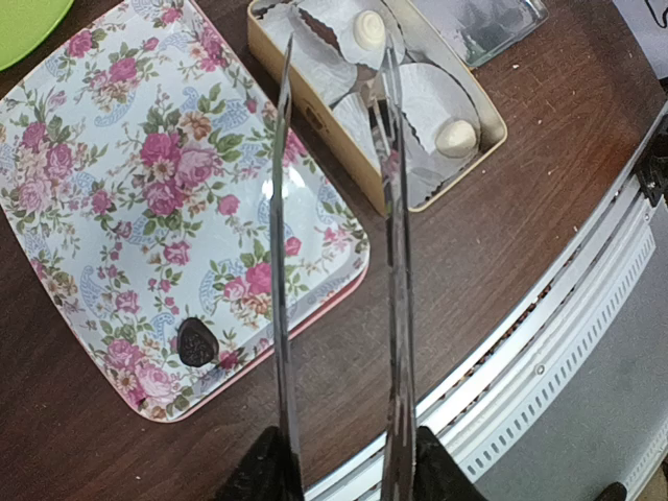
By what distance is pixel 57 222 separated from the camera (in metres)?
0.205

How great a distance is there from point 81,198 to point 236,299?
0.143 meters

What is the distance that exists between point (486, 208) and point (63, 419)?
0.414 meters

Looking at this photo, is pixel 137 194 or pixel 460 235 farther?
pixel 460 235

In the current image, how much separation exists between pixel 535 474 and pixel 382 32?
1.598 ft

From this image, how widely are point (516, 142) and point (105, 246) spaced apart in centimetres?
36.5

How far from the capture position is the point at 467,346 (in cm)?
29.1

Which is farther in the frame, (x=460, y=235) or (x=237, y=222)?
(x=460, y=235)

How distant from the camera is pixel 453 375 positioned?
289 millimetres

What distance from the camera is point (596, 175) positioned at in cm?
33.2

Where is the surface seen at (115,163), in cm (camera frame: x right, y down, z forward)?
(-16.8, -7.1, 21.5)

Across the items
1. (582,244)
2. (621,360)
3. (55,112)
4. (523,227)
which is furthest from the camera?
(621,360)

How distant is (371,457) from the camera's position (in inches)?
10.73

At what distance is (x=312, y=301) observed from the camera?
24.2 cm

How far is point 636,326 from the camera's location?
35.5 centimetres

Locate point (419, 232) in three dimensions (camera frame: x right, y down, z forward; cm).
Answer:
(6.1, -2.2, 27.8)

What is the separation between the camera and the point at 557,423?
0.321 m
